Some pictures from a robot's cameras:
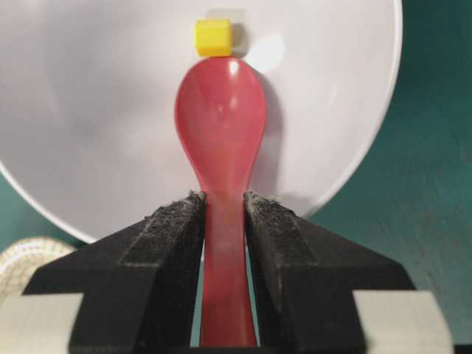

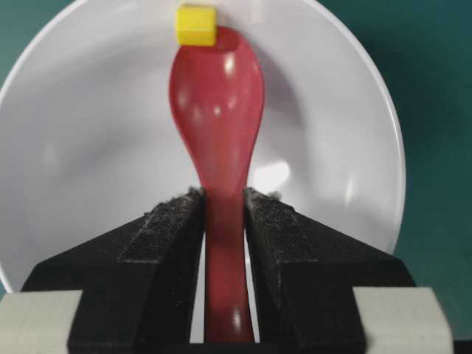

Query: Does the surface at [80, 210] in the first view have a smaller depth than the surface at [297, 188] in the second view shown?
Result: yes
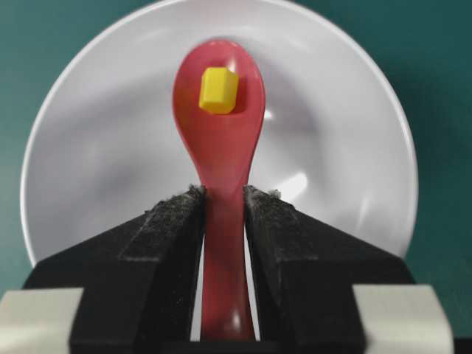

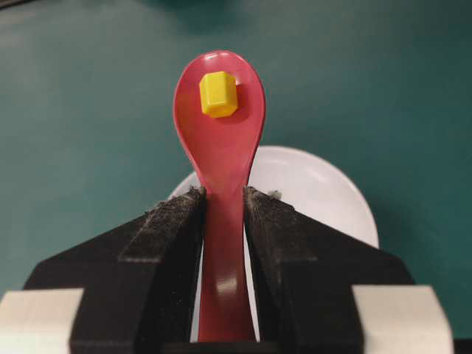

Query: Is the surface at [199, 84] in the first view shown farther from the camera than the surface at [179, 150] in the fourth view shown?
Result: no
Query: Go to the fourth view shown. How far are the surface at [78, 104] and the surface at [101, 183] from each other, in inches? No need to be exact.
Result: 4 inches
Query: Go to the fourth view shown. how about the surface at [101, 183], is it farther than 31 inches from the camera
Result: no
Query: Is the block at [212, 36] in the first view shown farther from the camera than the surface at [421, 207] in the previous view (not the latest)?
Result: no
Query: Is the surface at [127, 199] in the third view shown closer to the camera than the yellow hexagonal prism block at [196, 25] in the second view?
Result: no
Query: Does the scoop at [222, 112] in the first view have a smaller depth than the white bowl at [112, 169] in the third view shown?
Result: yes
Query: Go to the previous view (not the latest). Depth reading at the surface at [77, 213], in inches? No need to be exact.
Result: 8 inches
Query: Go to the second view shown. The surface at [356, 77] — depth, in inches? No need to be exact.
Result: 7 inches
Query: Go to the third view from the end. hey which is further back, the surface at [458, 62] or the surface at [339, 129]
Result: the surface at [458, 62]
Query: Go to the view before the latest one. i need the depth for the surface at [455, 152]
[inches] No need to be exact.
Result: 9 inches
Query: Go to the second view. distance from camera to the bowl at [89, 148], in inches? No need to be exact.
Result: 8 inches
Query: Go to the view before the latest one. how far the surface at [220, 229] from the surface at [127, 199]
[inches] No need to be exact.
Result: 3 inches
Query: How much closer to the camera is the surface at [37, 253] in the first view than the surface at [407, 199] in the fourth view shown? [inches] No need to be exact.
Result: 7 inches
